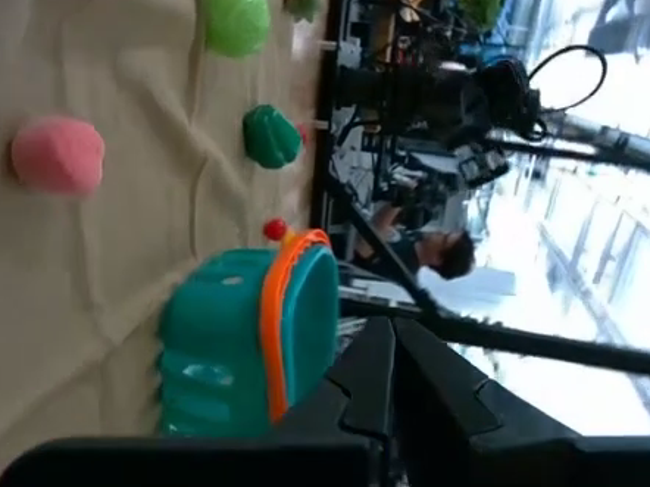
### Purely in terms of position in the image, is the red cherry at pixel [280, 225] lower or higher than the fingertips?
higher

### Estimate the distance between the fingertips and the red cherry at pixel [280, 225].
0.430 m

